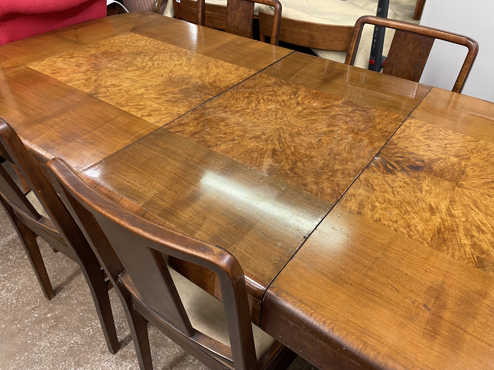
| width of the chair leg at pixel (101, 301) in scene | 0.05 metres |
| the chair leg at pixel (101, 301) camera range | 1.65 metres |
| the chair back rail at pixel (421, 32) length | 0.42 metres |
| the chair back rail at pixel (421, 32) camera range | 1.75 metres |
